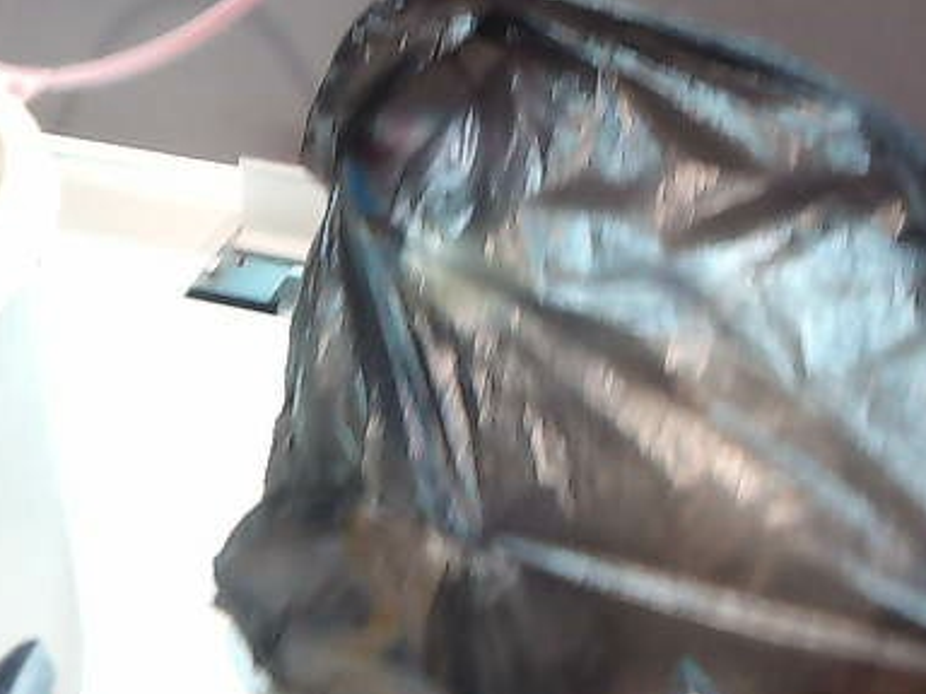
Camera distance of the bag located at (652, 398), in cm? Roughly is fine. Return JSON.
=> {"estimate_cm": 39}
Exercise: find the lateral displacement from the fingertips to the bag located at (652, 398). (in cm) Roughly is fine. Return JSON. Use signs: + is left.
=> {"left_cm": -7}
